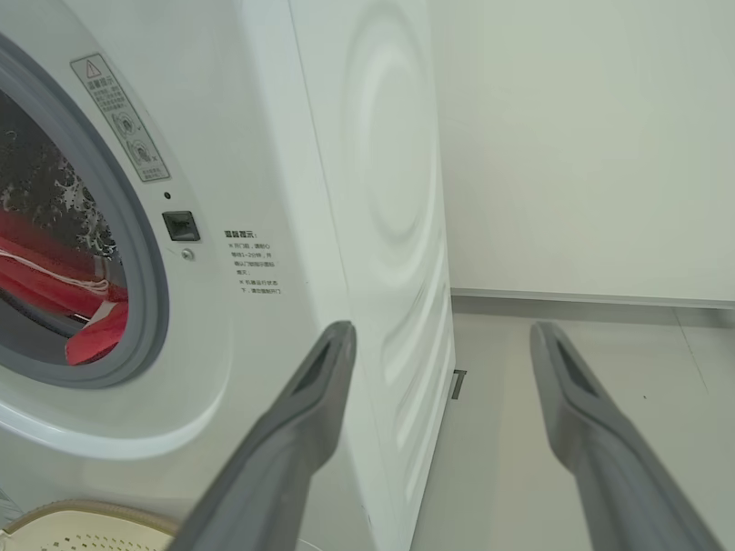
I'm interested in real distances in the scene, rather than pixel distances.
Measure the straight-line distance from pixel [56, 24] to pixel [279, 279].
Answer:
That's roughly 19.1 centimetres.
distance from camera to pixel [279, 279]?
Answer:
About 30.0 centimetres from the camera.
distance camera pixel [5, 399]
Answer:
It's 50.0 centimetres away.
Is pixel [599, 109] in front of pixel [56, 24], as seen from the camera? Answer yes or no.
Answer:
No.
